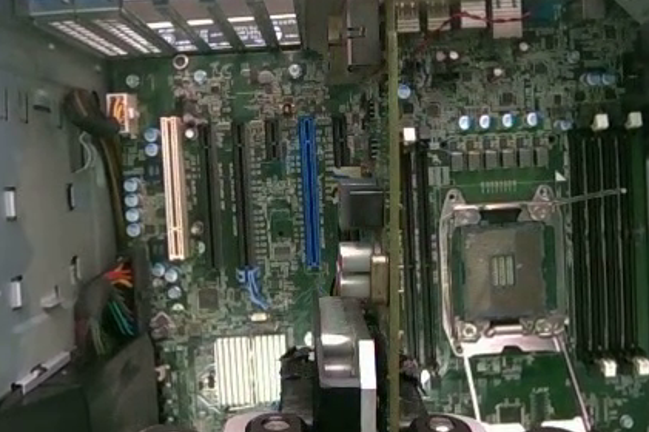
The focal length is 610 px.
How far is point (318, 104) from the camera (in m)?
0.373
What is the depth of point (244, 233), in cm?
37.5
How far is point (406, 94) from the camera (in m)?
0.368
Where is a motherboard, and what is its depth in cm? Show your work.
Location: (523, 263)
Endpoints: (151, 255), (643, 224)
Size in the image = sqrt((643 - 151)^2 + (255 - 224)^2) = 493 px
True size ≈ 30.4 cm
Distance = focal length * true size / size in the image = 610 * 30.4 / 493 = 37.6 cm
